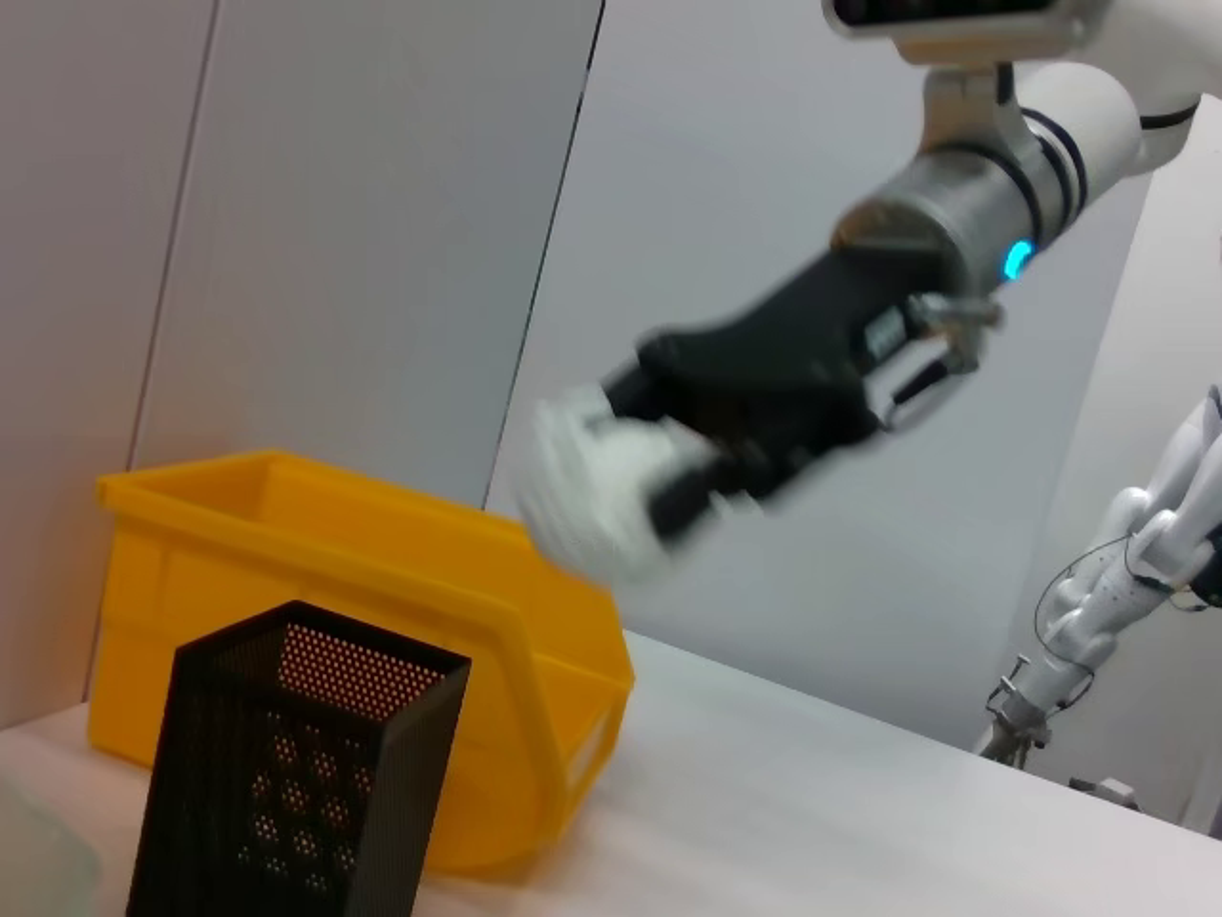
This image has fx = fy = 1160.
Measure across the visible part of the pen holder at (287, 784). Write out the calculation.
Actual size: about 9.6 cm
Opposite edges: (157, 748), (437, 801)
Apparent size = sqrt((437 - 157)^2 + (801 - 748)^2) = 285 px
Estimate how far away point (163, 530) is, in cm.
47.8
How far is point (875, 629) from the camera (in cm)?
85.7
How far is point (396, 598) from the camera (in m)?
0.456
